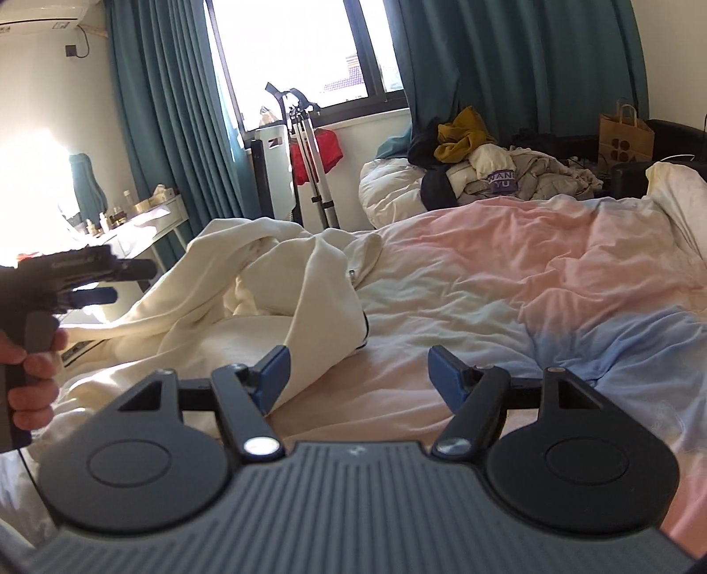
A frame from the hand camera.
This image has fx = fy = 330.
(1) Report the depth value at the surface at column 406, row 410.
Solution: About 0.29 meters
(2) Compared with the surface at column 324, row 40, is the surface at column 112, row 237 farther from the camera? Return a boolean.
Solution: False
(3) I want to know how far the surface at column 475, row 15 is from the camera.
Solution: About 1.14 meters
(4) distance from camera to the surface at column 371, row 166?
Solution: About 1.38 meters
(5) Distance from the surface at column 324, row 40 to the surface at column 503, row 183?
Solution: About 1.28 meters
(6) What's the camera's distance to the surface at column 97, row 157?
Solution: About 1.43 meters
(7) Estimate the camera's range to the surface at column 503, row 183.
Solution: About 1.03 meters
